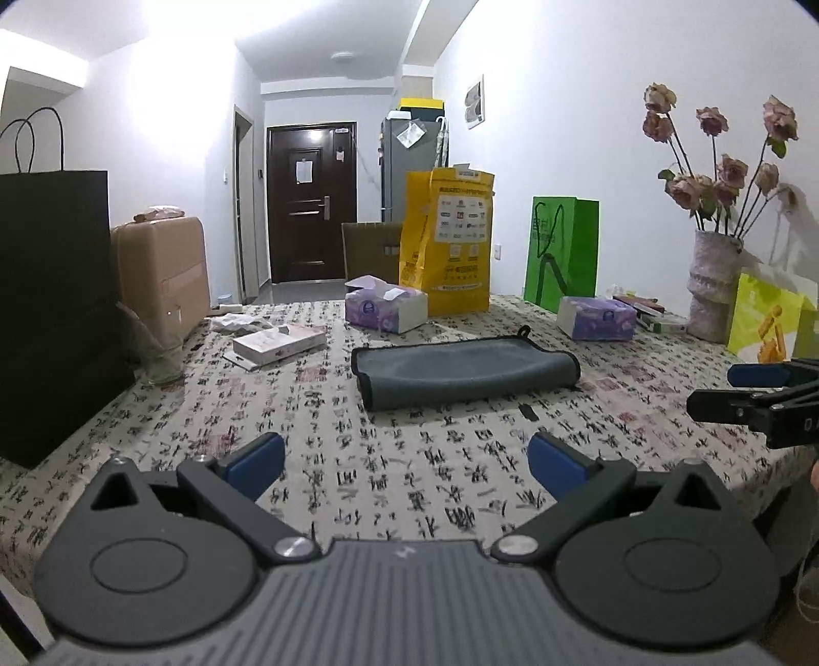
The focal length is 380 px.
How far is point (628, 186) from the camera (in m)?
1.018
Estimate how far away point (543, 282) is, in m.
0.873
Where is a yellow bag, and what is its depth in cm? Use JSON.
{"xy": [448, 223], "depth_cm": 71.7}
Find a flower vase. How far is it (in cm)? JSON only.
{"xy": [715, 267], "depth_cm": 59.8}
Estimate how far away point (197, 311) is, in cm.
69.2
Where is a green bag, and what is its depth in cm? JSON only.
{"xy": [561, 267], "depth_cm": 80.2}
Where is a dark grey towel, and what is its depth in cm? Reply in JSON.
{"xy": [416, 375], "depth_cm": 48.1}
